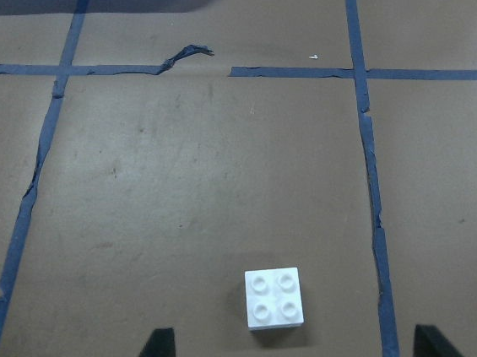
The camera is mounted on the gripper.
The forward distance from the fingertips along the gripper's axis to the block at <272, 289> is 6.7 centimetres.
